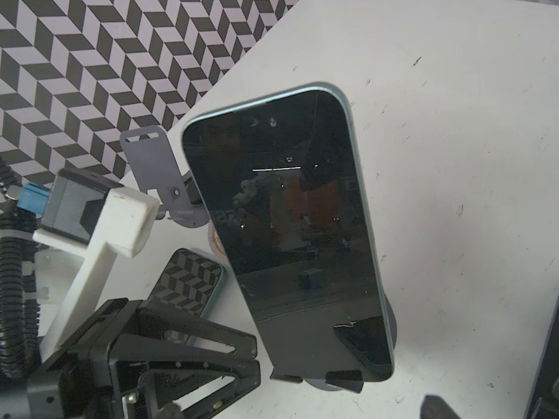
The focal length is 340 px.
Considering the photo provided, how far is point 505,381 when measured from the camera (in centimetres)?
19.0

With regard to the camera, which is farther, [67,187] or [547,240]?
[547,240]

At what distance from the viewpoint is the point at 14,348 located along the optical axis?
157 millimetres

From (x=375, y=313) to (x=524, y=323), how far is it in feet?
0.383

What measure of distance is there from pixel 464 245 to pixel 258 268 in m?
0.164

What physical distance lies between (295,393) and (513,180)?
0.218 m

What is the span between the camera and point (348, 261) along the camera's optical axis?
14.5cm

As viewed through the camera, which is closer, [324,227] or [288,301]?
[324,227]

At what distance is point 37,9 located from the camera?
384 millimetres

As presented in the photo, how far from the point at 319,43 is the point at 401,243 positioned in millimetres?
294

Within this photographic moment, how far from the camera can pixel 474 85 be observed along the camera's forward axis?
31.0 cm

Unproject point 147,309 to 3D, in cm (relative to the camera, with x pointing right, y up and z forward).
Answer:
(-8.3, -6.1, 21.3)

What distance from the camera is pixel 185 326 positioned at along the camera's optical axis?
0.213 meters

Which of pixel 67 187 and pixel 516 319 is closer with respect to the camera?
pixel 67 187

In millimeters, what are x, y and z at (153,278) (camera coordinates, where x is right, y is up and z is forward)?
(-129, -69, 345)

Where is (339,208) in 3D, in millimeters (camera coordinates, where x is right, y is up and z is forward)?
(25, 0, 135)

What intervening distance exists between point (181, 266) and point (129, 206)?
0.512 ft

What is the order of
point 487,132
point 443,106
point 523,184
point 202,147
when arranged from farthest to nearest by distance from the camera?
point 443,106 > point 487,132 > point 523,184 > point 202,147

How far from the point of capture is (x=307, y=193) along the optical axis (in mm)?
135

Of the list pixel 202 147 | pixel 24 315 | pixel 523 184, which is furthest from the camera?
pixel 523 184

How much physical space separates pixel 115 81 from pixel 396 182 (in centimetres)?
38.4

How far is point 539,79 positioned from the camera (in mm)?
288

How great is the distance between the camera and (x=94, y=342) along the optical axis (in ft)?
0.567
